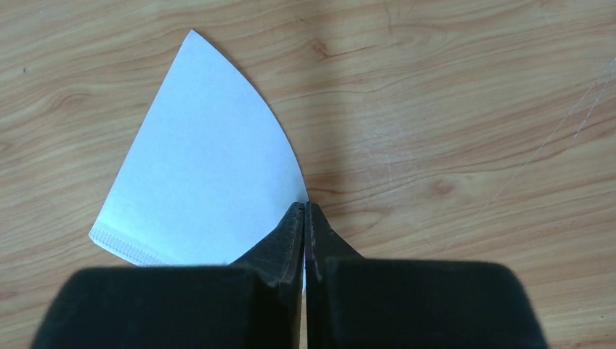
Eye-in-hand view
distance from camera to the white filter at (203, 161): 6 inches.
camera-to-point (460, 68) distance: 5 inches.
the bench at (473, 109) depth value: 5 inches.
point (361, 231) distance from viewpoint: 6 inches.
distance from camera to point (489, 252): 6 inches.
point (203, 178) depth: 6 inches.
distance between the bench at (473, 109) and point (365, 91): 2 inches.
depth of point (365, 91): 5 inches.
